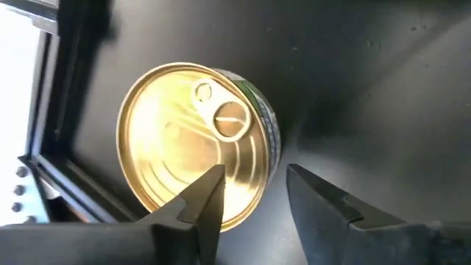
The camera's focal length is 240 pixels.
the gold-lidded can at <193, 144> left-right offset relative to the gripper = 1.2 in left
Image vertical correction to aim the gripper at the gold-lidded can at <193, 144> = Up
fingertip advance needed to reach the gold-lidded can at <193, 144> = 0.4 in
